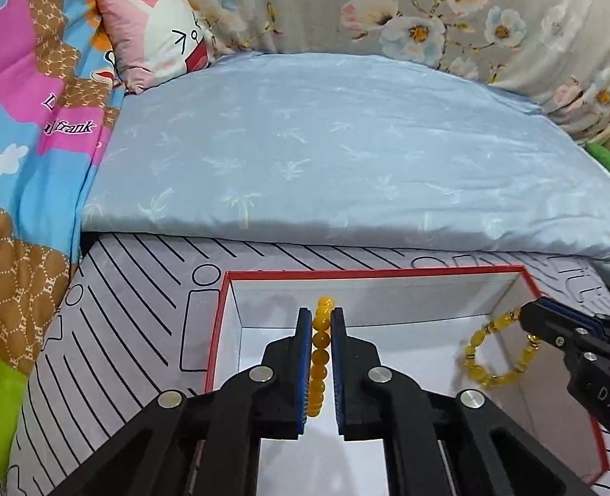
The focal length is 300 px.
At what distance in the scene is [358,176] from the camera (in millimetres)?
325

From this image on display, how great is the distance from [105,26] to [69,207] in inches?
23.00

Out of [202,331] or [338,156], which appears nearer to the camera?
[202,331]

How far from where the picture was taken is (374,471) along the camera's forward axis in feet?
0.477

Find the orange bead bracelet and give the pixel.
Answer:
[320, 359]

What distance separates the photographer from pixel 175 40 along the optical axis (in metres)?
0.582

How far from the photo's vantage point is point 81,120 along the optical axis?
328mm

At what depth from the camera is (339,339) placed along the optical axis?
0.307 feet

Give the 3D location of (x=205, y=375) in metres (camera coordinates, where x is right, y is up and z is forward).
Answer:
(-0.072, -0.091, 0.191)

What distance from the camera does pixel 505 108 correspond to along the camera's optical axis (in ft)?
2.411

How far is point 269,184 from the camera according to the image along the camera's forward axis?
301 millimetres

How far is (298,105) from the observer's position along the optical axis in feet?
1.594

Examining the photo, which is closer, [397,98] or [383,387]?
[383,387]

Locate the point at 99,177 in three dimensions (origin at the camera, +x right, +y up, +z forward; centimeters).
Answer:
(-25.7, 8.5, 30.0)

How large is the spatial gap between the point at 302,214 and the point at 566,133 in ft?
3.890

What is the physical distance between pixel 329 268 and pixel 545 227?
0.284 meters

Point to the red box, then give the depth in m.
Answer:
[538,401], 0.154 m

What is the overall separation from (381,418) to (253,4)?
1015mm

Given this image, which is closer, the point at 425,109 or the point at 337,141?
the point at 337,141
